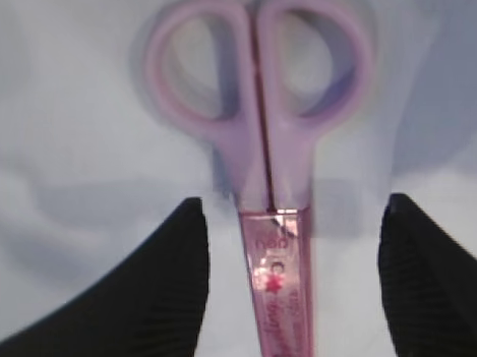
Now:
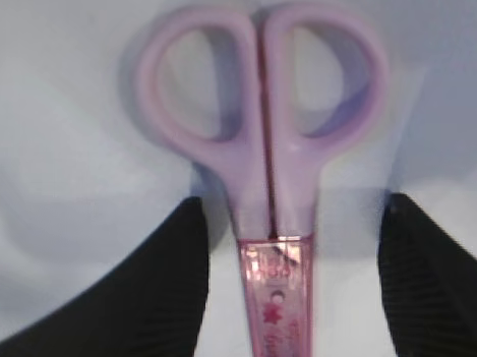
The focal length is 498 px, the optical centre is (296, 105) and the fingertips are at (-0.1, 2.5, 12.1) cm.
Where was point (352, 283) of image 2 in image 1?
[349, 258]
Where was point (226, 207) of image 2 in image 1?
[227, 182]
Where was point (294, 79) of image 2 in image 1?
[286, 63]
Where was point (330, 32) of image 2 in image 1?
[317, 19]
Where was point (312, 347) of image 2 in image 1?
[313, 327]
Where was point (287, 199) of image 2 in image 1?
[283, 174]
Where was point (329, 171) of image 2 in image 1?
[322, 148]
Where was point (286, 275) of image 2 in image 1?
[284, 246]
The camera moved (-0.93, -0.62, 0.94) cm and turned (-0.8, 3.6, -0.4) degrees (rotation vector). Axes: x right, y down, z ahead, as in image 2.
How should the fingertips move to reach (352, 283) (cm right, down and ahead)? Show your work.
Match in image 1: (349, 258)
Lens distortion: small
Corrected for the turn = (349, 258) rotated by (0.8, -3.6, 0.4) degrees = (316, 250)
Disparity in x = 316 - 352 = -36 px
Pixels from centre = 316 - 296 = 20 px
Depth = (focal length * move right - pixels from centre * move ahead) / disparity = (498 * (-0.93) - 20 * 0.94) / (-36) = (-463.14 - 18.8) / (-36) = -481.94 / (-36) = 13.4 cm
Right of the camera = (x - centre x) * depth / focal length = (352 - 296) * 13.4 / 498 = 1.5 cm
Down from the camera = (y - centre y) * depth / focal length = (283 - 105) * 13.4 / 498 = 4.8 cm
From the fingertips = (right, down, depth) - fingertips = (1.5, 4.8, 13.4) - (-0.1, 2.5, 12.1) = (1.6, 2.3, 1.3) cm
If I closed now, would that point be between the fingertips? no
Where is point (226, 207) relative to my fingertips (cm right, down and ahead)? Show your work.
Match in image 1: (227, 182)
Lens distortion: small
Corrected for the turn = (227, 182) rotated by (0.8, -3.6, 0.4) degrees = (194, 175)
Disparity in x = 194 - 226 = -32 px
Pixels from centre = 194 - 296 = -102 px
Depth = (focal length * move right - pixels from centre * move ahead) / disparity = (498 * (-0.93) - (-102) * 0.94) / (-32) = (-463.14 - (-95.88)) / (-32) = -367.26 / (-32) = 11.5 cm
Right of the camera = (x - centre x) * depth / focal length = (226 - 296) * 11.5 / 498 = -1.6 cm
Down from the camera = (y - centre y) * depth / focal length = (207 - 105) * 11.5 / 498 = 2.4 cm
From the fingertips = (right, down, depth) - fingertips = (-1.6, 2.4, 11.5) - (-0.1, 2.5, 12.1) = (-1.5, -0.1, -0.6) cm
If I closed now, would that point be between the fingertips? yes
